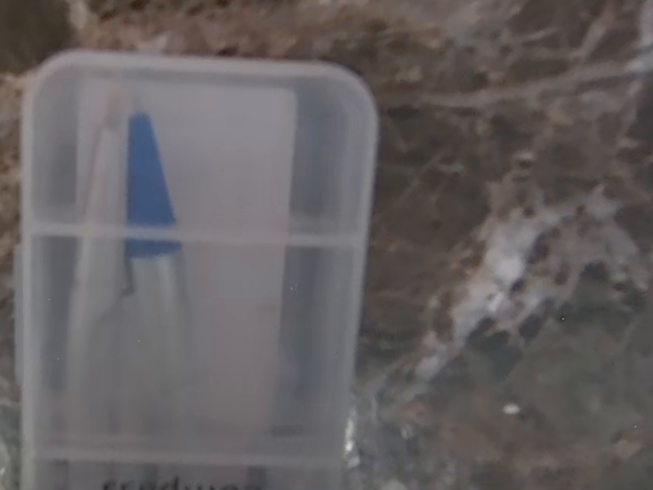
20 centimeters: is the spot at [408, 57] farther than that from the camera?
no

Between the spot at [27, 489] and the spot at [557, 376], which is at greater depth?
the spot at [557, 376]

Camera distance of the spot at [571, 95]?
10.2 centimeters

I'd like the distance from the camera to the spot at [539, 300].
10.7 centimeters

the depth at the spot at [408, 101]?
9.6 centimeters

